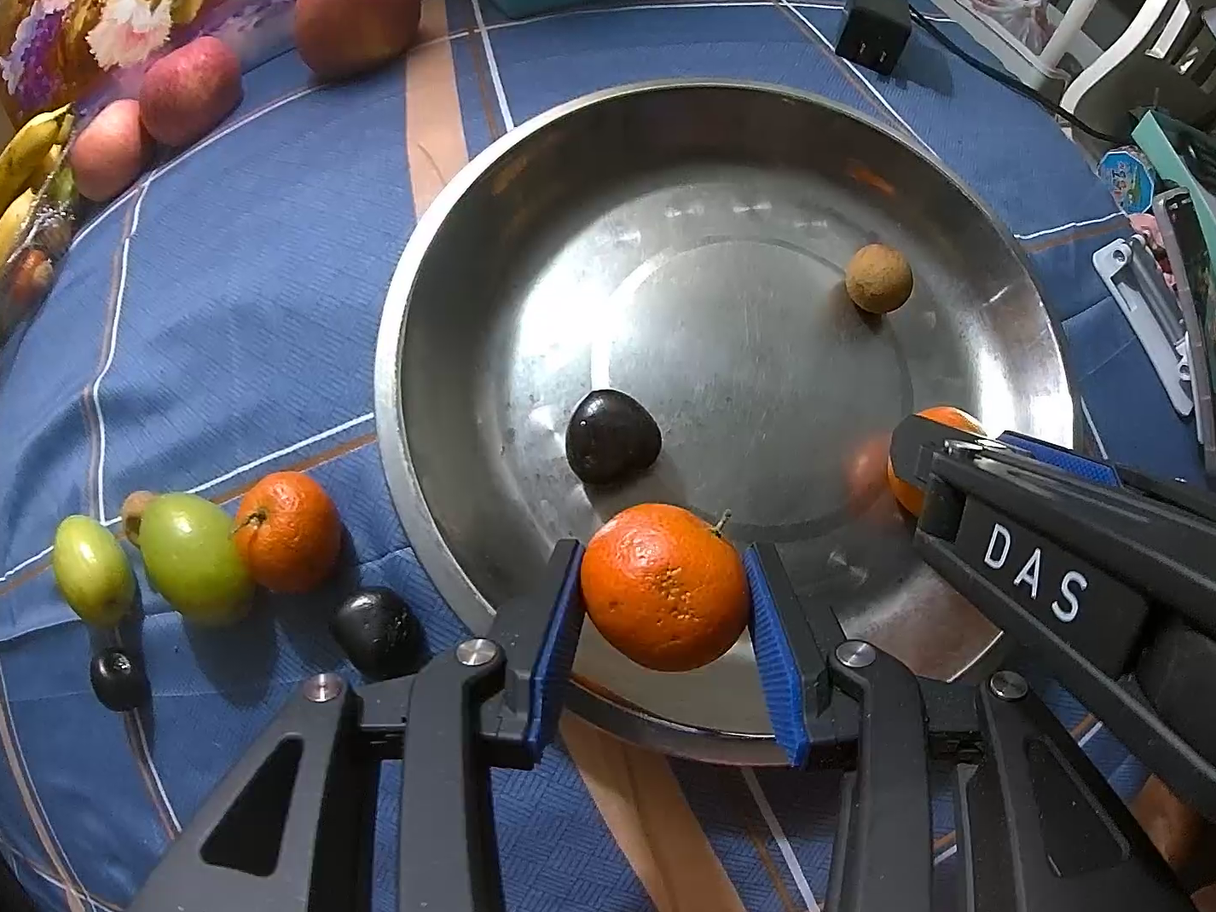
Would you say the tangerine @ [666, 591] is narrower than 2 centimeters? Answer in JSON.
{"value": false}

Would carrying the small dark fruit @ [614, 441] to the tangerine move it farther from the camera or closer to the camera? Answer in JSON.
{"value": "closer"}

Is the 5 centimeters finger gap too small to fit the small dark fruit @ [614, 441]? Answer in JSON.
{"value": false}

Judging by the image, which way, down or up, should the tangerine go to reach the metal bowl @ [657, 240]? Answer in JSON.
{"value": "up"}

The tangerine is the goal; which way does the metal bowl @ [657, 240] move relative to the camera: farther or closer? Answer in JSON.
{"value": "closer"}

